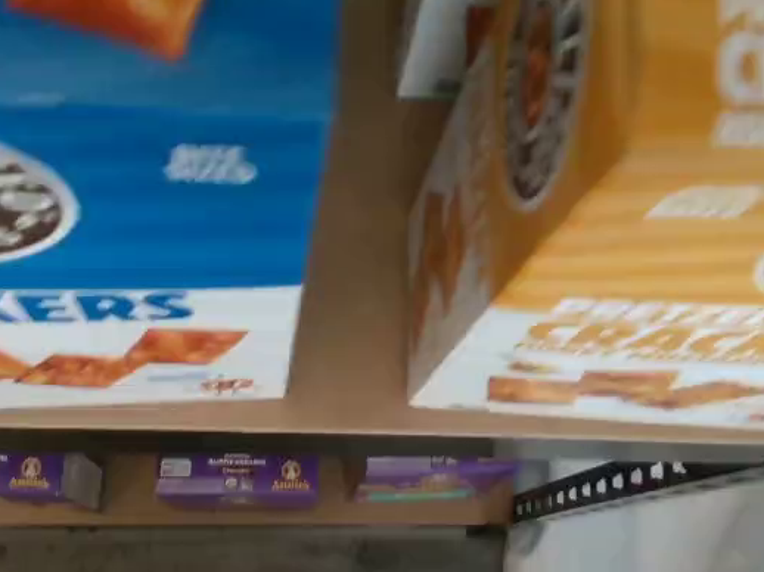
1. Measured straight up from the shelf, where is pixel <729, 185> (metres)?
0.203m.
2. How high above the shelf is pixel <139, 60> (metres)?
0.215m.
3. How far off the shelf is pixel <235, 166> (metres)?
0.195m.
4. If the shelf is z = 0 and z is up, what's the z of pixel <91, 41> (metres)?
0.216m.
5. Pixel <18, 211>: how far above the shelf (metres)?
0.175m.
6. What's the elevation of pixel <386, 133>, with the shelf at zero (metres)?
0.000m.
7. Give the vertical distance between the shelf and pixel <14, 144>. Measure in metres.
0.199m.
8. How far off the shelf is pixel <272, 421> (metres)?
0.000m.
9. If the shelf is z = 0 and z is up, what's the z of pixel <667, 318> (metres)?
0.136m.
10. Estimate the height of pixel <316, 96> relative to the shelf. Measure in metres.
0.214m.
